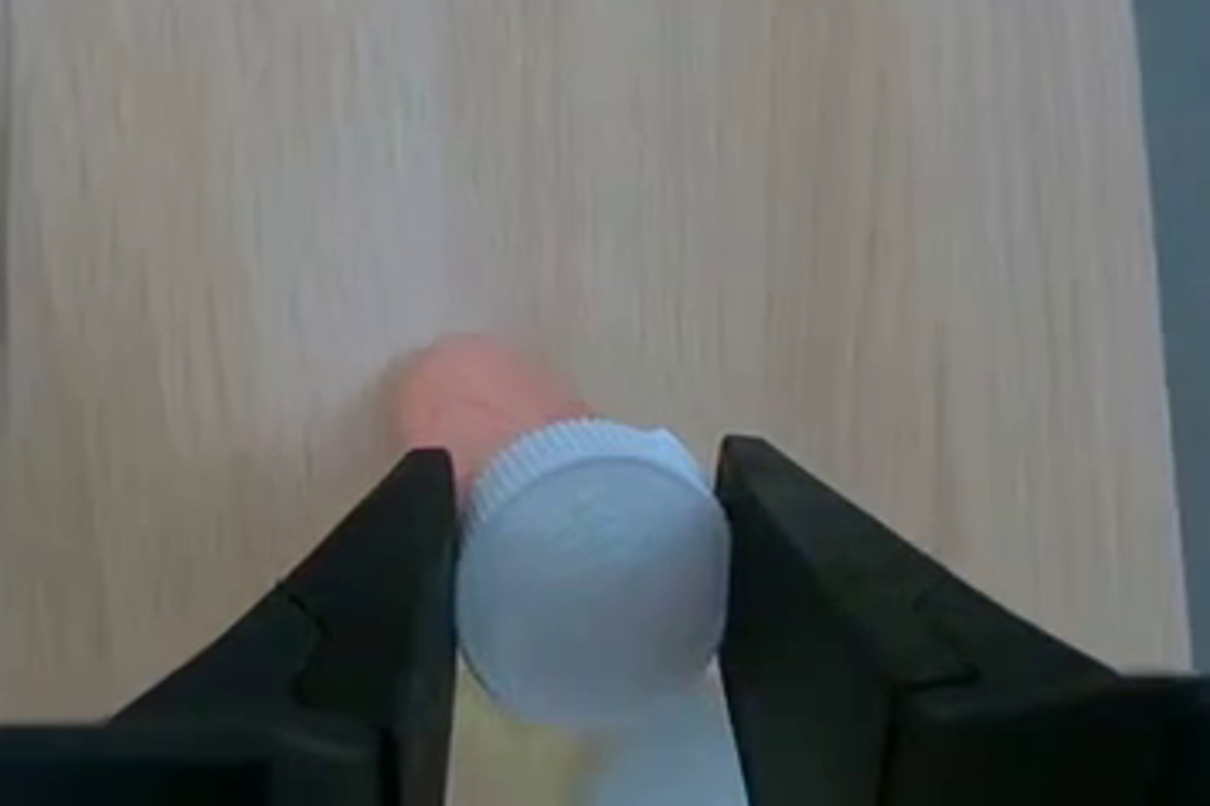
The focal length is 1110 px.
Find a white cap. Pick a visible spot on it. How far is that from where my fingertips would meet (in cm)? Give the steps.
Where the fingertips would meet: at (552, 499), depth ~ 10.9 cm
White cap: at (596, 528), depth ~ 9.7 cm
Ahead = object depth - fingertip depth = 9.7 - 10.9 = -1.2 cm
Right of the fingertips ~ 0.3 cm
Down from the fingertips ~ 0.1 cm
Distance = sqrt(ahead**2 + right**2 + down**2) = sqrt((-1.2)**2 + 0.3**2 + 0.1**2) = 1.2 cm
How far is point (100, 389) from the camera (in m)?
0.15
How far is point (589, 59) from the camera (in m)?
0.18
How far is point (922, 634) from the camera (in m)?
0.07
